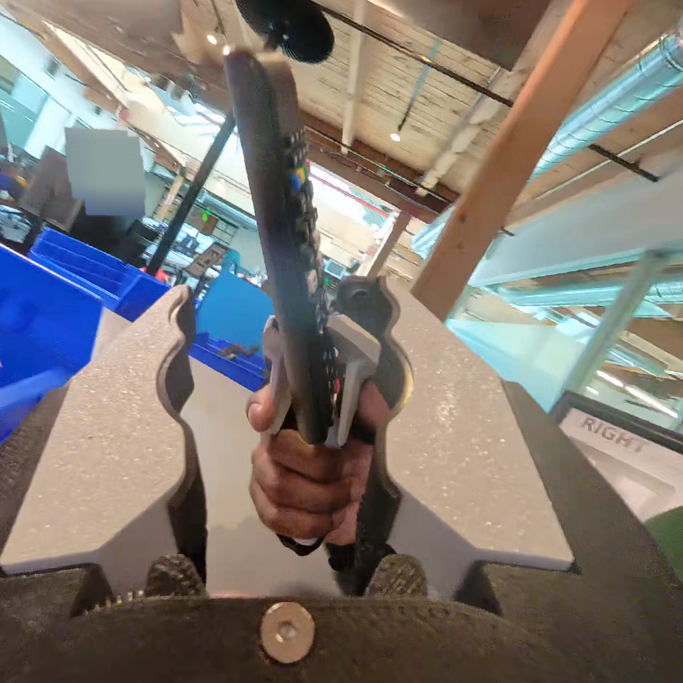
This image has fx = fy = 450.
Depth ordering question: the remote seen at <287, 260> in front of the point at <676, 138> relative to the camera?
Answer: Yep.
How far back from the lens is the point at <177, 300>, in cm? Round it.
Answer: 11 cm.
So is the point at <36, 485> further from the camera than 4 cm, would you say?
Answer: Yep.
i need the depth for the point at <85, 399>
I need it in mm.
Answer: 82 mm.
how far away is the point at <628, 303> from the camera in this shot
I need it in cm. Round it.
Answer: 305 cm.
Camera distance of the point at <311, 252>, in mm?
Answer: 160 mm.
